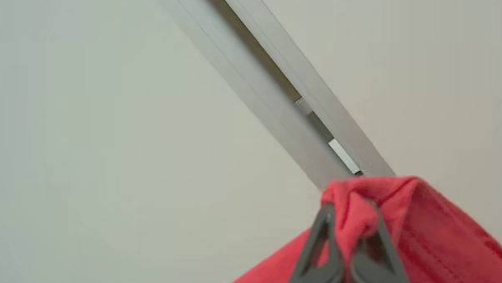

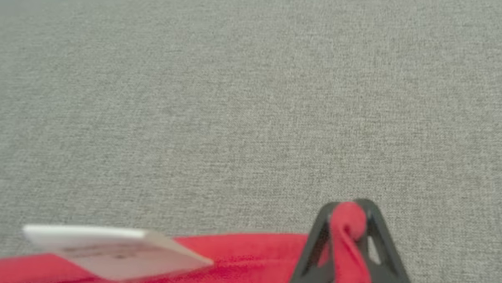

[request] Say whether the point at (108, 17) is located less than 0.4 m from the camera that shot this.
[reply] Yes.
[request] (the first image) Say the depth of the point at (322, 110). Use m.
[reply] Around 0.424 m.
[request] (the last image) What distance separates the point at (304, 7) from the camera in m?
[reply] The camera is 0.299 m from the point at (304, 7).
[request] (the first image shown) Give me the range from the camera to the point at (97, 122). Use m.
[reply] Around 0.575 m.
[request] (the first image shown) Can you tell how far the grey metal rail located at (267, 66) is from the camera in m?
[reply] Depth: 0.458 m.
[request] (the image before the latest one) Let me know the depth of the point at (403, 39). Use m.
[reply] The camera is 0.361 m from the point at (403, 39).
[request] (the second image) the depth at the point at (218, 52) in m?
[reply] Its depth is about 0.279 m.
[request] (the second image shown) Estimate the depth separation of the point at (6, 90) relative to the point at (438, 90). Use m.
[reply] I'd say 0.084 m.
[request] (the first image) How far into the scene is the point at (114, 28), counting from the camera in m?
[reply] Close to 0.514 m.
